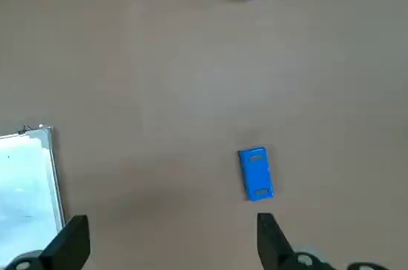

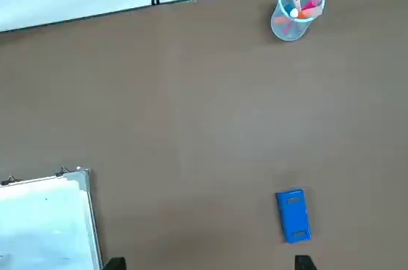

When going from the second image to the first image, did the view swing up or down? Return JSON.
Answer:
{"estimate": "down"}
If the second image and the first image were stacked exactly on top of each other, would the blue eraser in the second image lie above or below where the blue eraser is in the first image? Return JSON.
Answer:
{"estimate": "below"}
